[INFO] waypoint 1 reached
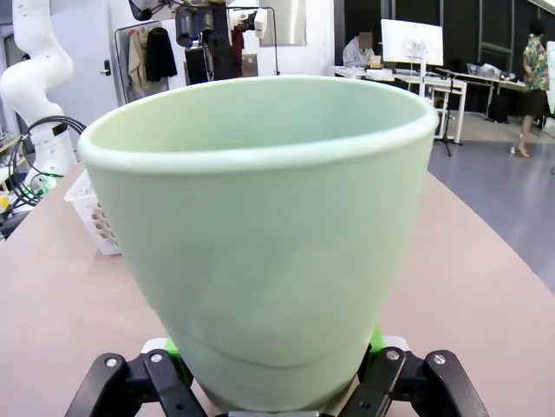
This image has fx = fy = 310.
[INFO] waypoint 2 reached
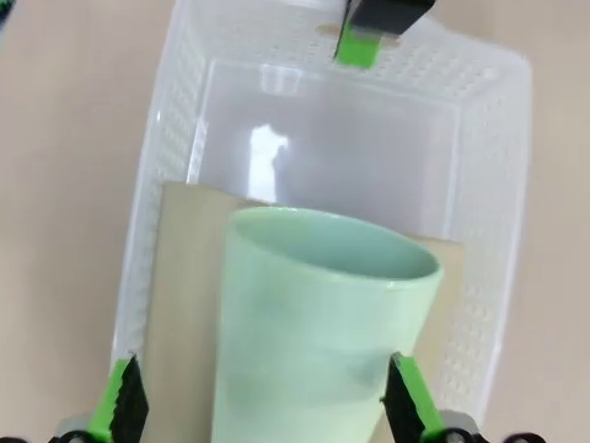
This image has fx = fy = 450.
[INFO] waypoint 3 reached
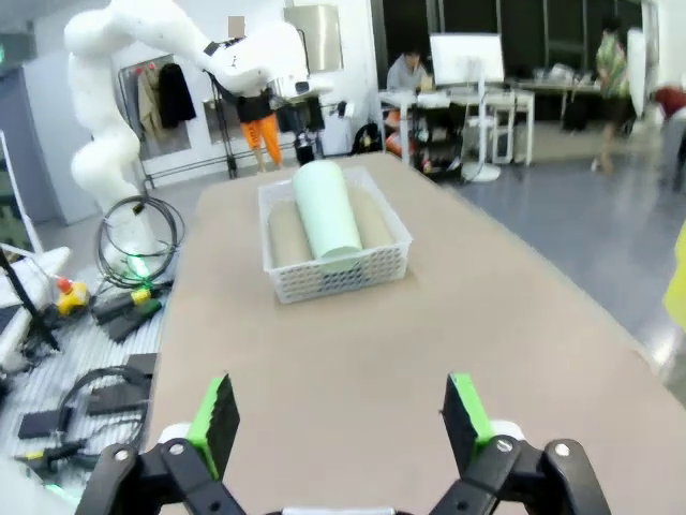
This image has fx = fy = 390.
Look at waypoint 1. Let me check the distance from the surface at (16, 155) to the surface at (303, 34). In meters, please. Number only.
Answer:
3.69
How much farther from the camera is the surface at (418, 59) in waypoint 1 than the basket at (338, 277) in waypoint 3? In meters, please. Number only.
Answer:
1.89
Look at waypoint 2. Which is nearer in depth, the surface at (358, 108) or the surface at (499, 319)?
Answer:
surface at (499, 319)
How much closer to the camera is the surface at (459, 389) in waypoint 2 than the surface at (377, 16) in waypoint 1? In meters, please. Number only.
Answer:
3.05
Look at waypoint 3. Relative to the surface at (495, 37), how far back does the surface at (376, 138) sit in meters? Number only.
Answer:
1.18
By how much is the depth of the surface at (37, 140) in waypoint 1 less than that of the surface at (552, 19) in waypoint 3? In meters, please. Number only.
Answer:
3.07
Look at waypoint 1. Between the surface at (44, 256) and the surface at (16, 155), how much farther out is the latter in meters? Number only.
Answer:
0.27
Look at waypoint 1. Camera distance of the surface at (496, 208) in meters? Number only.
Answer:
1.88
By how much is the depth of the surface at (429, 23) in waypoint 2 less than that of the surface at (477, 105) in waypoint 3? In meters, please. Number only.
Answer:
2.71
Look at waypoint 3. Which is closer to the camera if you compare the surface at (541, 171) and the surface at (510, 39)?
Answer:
surface at (541, 171)
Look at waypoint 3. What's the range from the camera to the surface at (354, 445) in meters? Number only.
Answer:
0.36
